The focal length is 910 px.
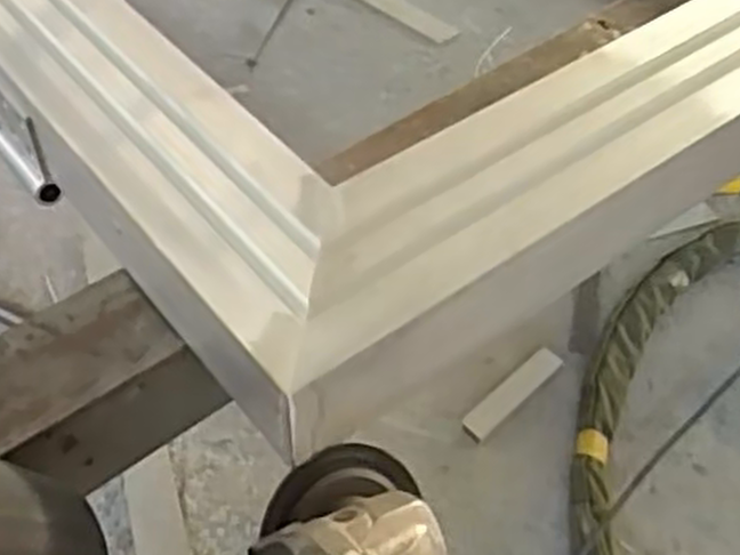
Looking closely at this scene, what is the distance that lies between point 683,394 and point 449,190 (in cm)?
65.1

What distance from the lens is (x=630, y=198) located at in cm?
53.4

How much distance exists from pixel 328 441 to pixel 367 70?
3.503 feet

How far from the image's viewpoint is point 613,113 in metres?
0.565

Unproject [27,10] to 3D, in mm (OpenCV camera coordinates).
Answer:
(-238, -186, 634)

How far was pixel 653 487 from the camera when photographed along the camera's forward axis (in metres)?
0.960

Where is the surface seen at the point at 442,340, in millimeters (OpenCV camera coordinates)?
(39, 34, 487)

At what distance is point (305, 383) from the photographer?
0.424 m

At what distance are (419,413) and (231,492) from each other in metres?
0.216

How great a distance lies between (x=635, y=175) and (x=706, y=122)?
2.75 inches

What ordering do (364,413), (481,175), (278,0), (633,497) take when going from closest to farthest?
(364,413), (481,175), (633,497), (278,0)

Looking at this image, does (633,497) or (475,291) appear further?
(633,497)

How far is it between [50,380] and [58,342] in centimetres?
2.6

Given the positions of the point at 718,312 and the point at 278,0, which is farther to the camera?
the point at 278,0

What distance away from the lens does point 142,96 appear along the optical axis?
0.565m

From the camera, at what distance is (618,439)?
3.324 feet

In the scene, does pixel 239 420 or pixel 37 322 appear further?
pixel 239 420

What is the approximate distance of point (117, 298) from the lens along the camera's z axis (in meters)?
0.549

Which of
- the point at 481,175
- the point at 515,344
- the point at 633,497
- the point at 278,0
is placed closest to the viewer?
the point at 481,175

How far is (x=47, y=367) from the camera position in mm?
515

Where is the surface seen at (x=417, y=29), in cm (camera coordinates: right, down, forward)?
(7.9, -41.2, 151.8)

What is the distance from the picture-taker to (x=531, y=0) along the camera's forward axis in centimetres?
150.9

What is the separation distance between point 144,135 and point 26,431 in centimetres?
18.2
